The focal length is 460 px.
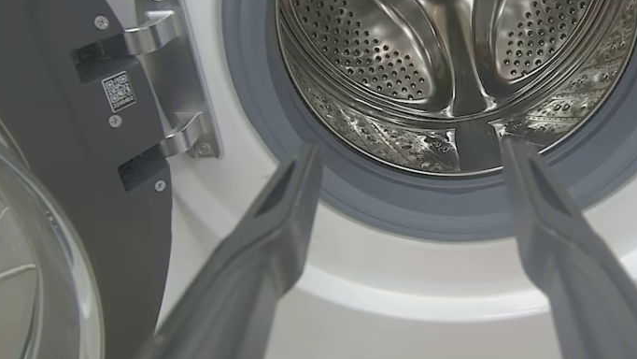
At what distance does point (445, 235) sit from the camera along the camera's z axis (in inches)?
15.63

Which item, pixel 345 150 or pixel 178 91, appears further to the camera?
pixel 345 150

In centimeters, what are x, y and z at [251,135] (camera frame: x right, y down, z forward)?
(-5.1, -3.5, 37.8)

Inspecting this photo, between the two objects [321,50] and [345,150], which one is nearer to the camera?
[345,150]

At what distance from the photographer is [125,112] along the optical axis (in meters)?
0.307

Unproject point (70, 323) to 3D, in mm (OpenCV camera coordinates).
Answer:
(-108, 63, 239)

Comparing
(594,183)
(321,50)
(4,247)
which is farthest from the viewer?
(321,50)

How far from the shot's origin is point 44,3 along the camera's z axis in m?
0.252

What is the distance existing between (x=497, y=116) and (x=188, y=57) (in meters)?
0.517

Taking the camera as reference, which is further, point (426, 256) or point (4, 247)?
point (426, 256)

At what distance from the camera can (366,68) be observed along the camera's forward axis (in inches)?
28.85

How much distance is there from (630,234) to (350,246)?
0.817ft

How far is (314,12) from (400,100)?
19.5cm

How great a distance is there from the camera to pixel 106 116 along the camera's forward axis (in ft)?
0.974

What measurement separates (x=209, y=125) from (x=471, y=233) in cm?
23.1

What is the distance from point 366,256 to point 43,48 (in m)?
0.286

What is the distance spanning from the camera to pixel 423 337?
1.484ft

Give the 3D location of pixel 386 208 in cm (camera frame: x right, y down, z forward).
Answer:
(5.7, 2.5, 39.4)

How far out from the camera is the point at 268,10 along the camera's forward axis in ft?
1.050

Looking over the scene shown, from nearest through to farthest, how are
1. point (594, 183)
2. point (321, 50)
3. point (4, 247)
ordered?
point (4, 247) < point (594, 183) < point (321, 50)

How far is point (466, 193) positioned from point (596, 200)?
11.7cm

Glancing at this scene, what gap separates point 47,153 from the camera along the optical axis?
0.275 meters

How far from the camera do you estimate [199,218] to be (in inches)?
16.28
